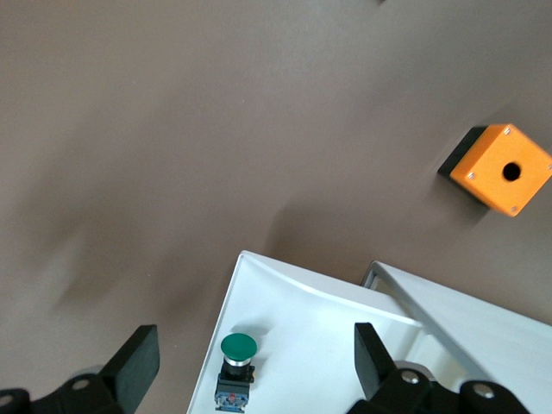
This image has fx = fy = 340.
the green-capped button_width ... 33 mm
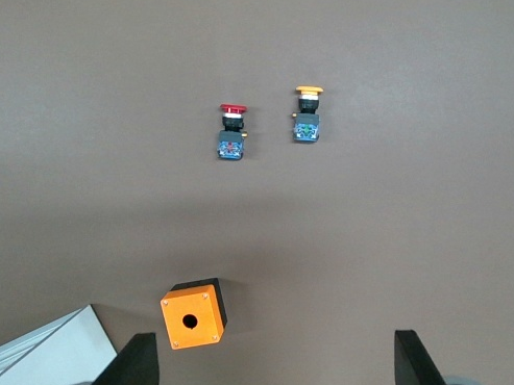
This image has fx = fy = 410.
the orange box_width ... 86 mm
